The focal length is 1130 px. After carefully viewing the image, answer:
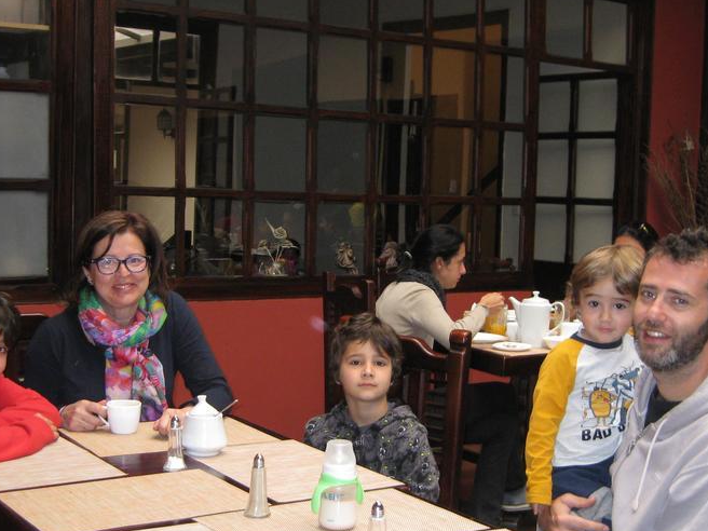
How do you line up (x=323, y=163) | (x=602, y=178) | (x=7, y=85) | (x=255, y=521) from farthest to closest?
(x=602, y=178), (x=323, y=163), (x=7, y=85), (x=255, y=521)

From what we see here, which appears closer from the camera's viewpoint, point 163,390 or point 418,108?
point 163,390

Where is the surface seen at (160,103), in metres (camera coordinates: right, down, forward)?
(-0.82, -0.69, 4.81)

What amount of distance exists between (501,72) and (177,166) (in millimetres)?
1989

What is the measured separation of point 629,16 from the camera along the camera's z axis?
21.5 feet

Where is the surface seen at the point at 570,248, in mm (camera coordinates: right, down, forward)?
(1237, -94, 6474)

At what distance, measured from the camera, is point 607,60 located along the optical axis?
651 centimetres

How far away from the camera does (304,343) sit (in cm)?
524

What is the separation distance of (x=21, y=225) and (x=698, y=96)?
167 inches

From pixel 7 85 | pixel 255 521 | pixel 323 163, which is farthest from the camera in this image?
pixel 323 163

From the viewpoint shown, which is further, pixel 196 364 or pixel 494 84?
pixel 494 84

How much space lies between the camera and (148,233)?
10.5 feet

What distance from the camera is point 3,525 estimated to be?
2033 mm

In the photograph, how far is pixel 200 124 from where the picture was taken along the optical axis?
4.95 metres

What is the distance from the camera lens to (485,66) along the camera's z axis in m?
5.87

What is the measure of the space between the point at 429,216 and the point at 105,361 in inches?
112

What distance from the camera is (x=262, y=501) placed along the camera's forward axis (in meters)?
2.06

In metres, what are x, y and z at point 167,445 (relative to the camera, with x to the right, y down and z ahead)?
(-0.44, 0.43, 2.66)

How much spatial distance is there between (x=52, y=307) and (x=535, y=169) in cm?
286

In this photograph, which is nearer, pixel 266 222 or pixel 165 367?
pixel 165 367

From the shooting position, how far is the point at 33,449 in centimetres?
252

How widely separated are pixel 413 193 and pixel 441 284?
1.18 m

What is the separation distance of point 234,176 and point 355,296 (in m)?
1.16
